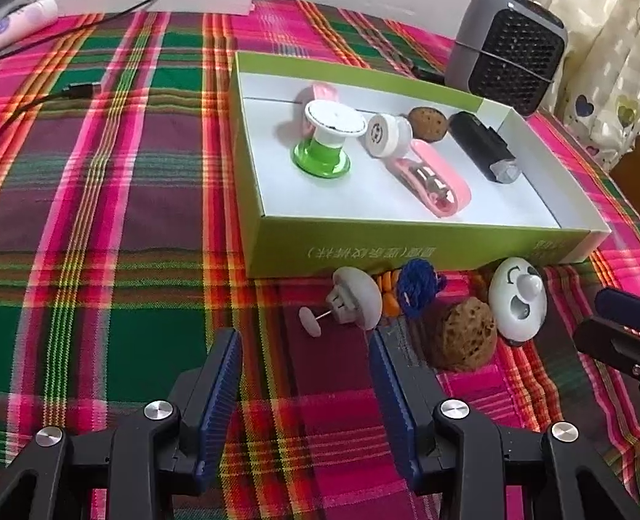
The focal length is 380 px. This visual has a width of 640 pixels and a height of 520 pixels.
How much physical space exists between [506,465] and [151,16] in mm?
436

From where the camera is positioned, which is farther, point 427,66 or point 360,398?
point 427,66

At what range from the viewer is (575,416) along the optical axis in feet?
0.49

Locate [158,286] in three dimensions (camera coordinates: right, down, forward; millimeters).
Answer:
(-63, 11, 138)

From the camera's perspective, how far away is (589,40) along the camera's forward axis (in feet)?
1.78

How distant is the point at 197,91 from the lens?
0.23 meters

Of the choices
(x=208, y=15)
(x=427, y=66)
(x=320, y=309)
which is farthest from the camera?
(x=427, y=66)

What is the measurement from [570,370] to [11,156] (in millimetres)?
330

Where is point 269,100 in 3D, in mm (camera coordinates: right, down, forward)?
(-33, -107, 237)

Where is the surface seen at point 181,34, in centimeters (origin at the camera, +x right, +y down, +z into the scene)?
(-12.5, -20.5, 28.4)

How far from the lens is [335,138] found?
18.5 centimetres

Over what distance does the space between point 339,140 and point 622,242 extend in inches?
11.96

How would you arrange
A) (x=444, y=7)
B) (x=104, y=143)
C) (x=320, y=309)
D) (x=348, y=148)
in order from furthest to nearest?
1. (x=444, y=7)
2. (x=348, y=148)
3. (x=104, y=143)
4. (x=320, y=309)

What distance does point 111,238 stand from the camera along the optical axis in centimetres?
14.4

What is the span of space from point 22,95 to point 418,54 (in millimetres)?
432

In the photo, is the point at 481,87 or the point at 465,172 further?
the point at 481,87

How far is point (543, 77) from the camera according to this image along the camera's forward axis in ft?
0.98

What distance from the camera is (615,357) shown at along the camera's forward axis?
130 millimetres

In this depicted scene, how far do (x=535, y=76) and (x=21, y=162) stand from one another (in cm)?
42.6

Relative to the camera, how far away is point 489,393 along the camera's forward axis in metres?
0.15

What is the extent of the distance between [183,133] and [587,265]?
0.29 metres

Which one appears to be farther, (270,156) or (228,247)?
(270,156)

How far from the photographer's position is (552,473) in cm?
5.7
